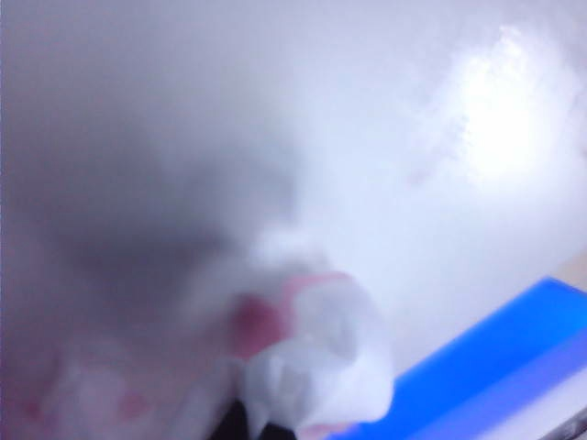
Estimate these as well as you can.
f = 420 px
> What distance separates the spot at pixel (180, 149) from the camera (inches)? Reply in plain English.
Along the camera's viewing axis, the spot at pixel (180, 149) is 4.0 in out.
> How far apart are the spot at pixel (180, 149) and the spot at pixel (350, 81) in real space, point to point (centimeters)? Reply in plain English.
Measured point to point, the spot at pixel (180, 149) and the spot at pixel (350, 81) are 4.8 cm apart.
